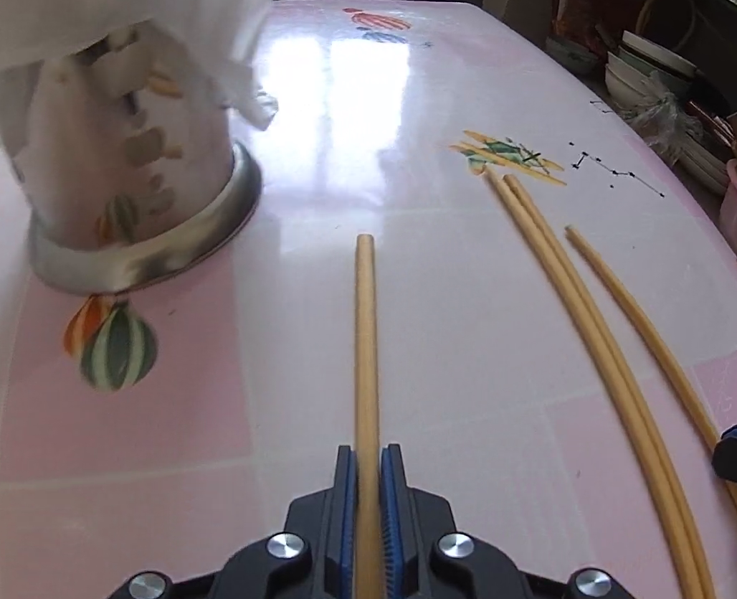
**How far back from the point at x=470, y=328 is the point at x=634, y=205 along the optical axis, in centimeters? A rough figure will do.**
8 cm.

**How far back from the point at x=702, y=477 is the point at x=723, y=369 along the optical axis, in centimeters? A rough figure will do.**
4 cm.

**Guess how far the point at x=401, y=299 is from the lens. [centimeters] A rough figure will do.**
17 cm.

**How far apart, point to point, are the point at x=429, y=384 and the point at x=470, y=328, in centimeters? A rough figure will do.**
3 cm.

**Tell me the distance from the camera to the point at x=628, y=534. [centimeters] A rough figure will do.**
12 cm.

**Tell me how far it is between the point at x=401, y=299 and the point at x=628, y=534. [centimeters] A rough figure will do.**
12 cm.

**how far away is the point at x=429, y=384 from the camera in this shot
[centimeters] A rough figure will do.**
15 cm.

